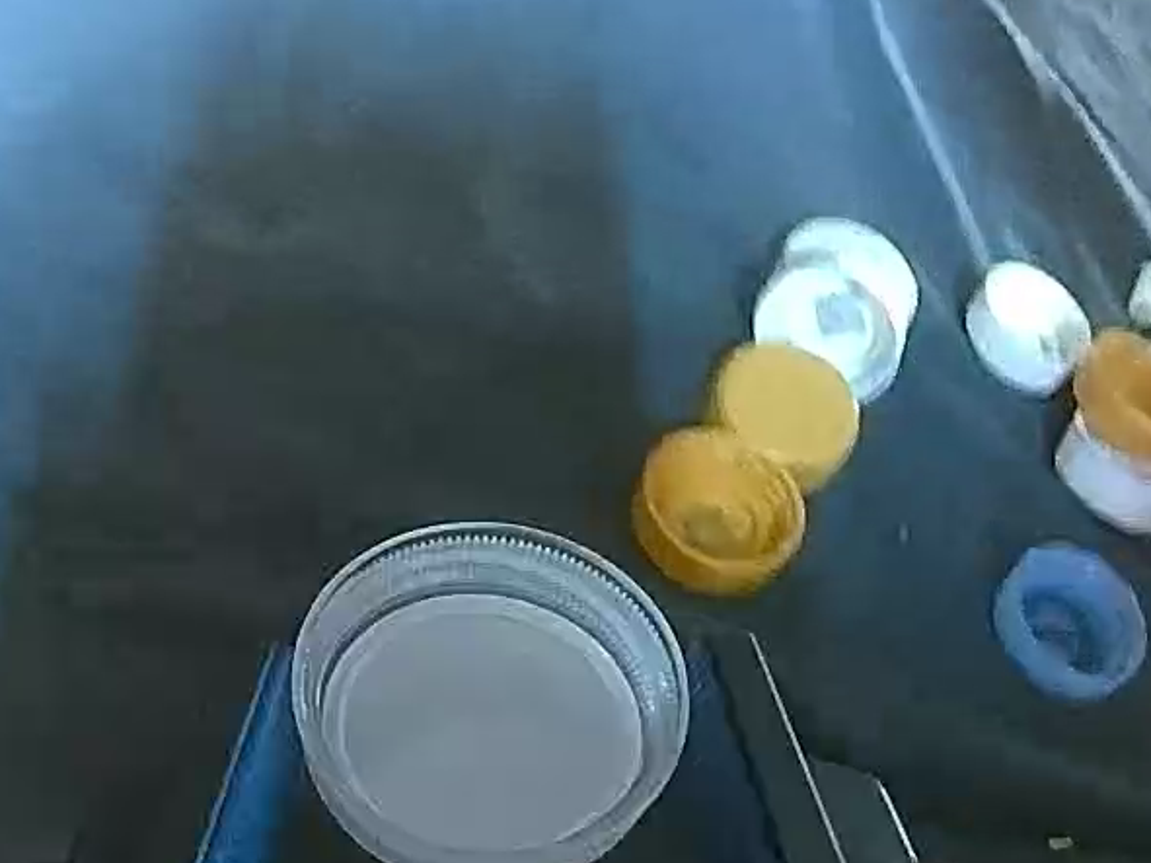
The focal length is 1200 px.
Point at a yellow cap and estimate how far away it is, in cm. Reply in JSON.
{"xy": [783, 400], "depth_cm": 21.7}
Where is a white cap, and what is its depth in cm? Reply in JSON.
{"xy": [1021, 322], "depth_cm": 24.6}
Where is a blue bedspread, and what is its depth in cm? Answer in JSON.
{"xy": [254, 110], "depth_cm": 26.0}
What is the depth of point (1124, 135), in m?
0.350
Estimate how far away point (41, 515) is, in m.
0.184
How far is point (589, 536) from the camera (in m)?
0.202
